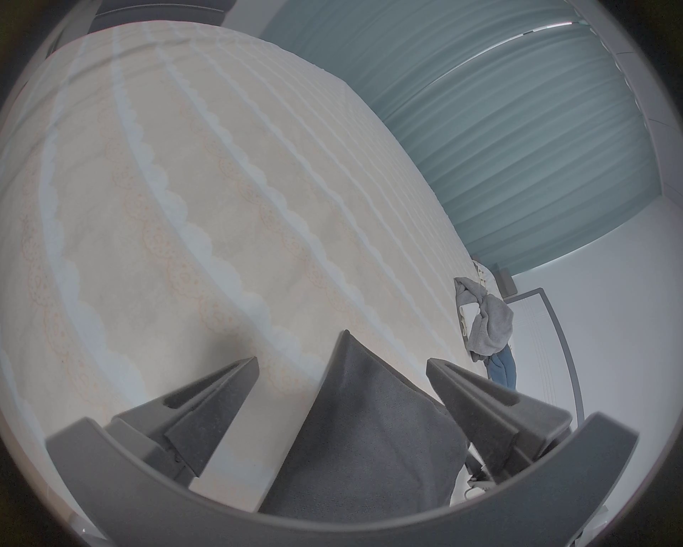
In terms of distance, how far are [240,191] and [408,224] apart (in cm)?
33.0

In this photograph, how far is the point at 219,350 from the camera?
8.5cm

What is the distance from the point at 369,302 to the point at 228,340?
133 millimetres

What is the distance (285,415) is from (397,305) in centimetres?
17.2

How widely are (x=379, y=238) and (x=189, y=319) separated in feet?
0.752

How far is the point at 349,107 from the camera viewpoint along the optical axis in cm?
49.9

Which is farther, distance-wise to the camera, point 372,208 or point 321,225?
point 372,208

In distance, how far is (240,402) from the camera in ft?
0.228

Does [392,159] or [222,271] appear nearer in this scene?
[222,271]

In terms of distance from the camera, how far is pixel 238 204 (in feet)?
0.406

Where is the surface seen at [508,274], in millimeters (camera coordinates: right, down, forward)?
(1534, 8, 1311)

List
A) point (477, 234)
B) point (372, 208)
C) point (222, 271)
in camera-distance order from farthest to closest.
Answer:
point (477, 234)
point (372, 208)
point (222, 271)

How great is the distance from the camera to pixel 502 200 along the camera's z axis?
104.9cm

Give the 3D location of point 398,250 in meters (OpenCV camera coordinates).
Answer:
(0.093, -0.037, 0.280)

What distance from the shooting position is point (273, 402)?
0.093m

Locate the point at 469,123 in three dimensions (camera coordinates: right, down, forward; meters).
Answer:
(0.883, -1.028, 0.872)

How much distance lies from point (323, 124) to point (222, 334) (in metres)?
0.362

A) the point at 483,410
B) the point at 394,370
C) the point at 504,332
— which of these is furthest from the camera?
the point at 504,332

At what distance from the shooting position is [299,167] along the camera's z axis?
0.620 ft

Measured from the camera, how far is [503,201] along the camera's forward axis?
41.33 inches

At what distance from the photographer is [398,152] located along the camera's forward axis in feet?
2.425

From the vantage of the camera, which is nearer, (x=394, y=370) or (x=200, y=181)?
(x=200, y=181)

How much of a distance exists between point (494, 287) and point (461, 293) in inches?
32.25
